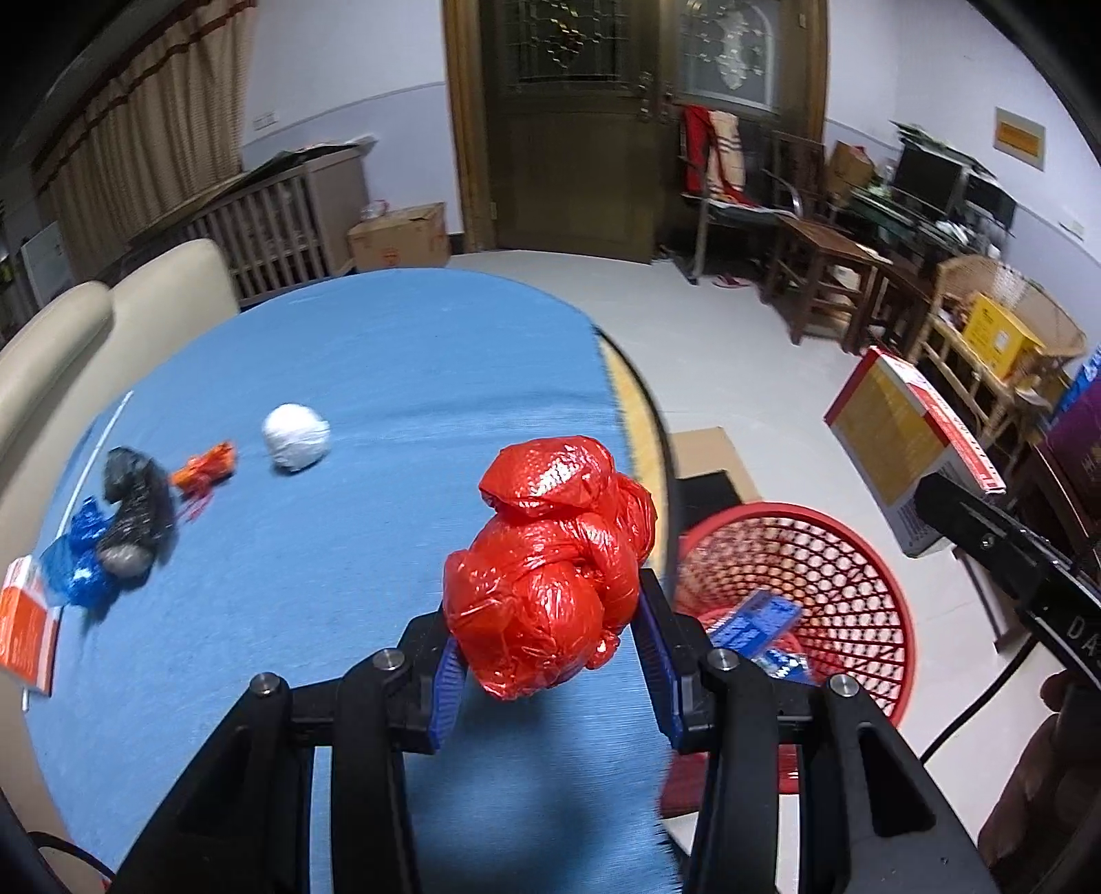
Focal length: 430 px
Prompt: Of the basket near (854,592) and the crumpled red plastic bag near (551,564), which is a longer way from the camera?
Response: The basket

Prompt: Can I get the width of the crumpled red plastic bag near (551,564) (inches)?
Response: 1.8 inches

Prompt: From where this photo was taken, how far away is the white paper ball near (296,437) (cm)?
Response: 30.5 centimeters

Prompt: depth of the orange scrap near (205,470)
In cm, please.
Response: 30.5 centimeters

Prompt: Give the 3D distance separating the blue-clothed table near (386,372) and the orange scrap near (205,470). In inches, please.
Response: 8.5 inches

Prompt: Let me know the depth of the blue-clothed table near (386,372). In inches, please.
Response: 16.4 inches

